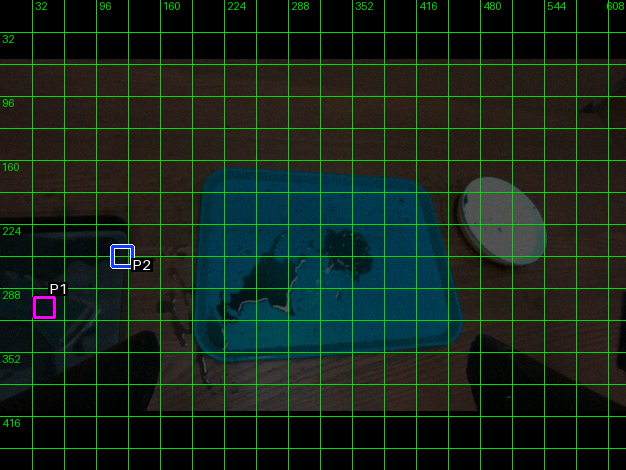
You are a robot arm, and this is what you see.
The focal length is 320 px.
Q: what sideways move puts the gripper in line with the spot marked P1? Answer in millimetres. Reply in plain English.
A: 334 mm to the left, more or less.
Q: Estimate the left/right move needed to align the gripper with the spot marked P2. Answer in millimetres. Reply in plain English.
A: Around 266 mm to the left.
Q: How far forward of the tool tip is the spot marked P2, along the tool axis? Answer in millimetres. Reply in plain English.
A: 311 mm or so.
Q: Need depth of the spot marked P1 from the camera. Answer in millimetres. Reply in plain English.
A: Approximately 391 mm.
